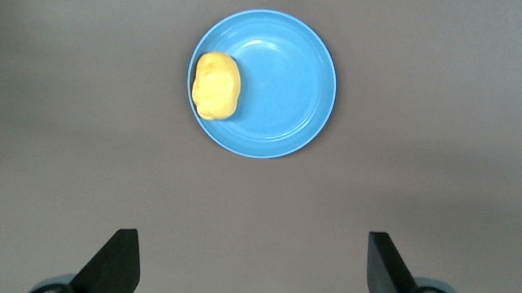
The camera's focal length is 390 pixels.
* **the blue plate seen at (288, 77) side relative to gripper (left/right):** Right
* **remaining stroke from fingertips to the blue plate seen at (288, 77):** 38 cm
* **Wrist image vertical direction from the gripper axis for the blue plate seen at (288, 77):** Up
